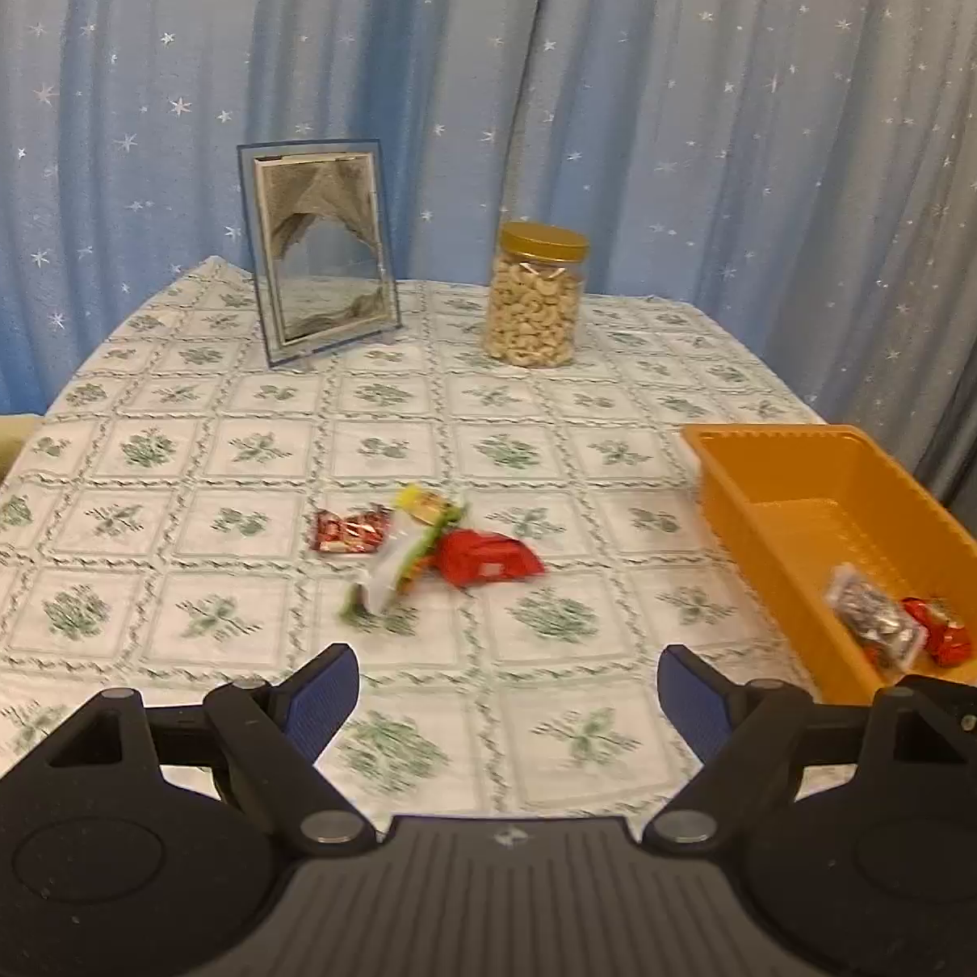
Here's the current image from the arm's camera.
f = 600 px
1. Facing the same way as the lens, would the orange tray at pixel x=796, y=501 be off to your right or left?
Right.
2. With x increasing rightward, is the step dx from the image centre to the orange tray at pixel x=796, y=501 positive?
Yes.
